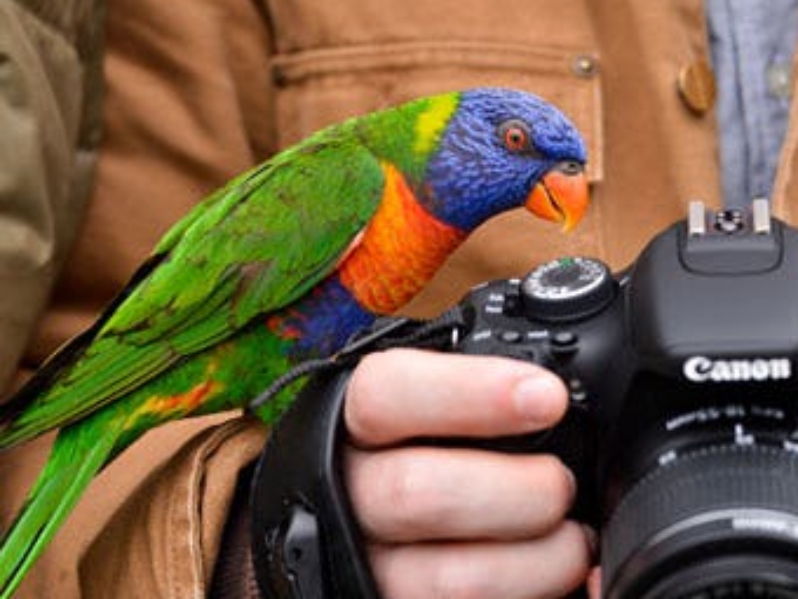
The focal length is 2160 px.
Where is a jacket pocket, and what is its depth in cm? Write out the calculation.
Position in the image: (437, 73)
Edges: (280, 55), (599, 214)
Size in pixels = sqrt((599 - 280)^2 + (214 - 55)^2) = 356 px
Actual size: about 12.7 cm
Distance from the camera = focal length * actual size / size in pixels = 2160 * 12.7 / 356 = 77.1 cm
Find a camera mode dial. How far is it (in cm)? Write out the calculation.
Position in the image: (566, 290)
Edges: (522, 297), (613, 280)
Size in pixels = sqrt((613 - 522)^2 + (297 - 280)^2) = 93 px
Actual size: about 2.4 cm
Distance from the camera = focal length * actual size / size in pixels = 2160 * 2.4 / 93 = 55.7 cm
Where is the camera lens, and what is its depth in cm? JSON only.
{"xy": [742, 550], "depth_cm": 49.2}
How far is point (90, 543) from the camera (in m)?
0.642
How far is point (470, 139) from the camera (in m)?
0.755
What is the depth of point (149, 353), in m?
0.708
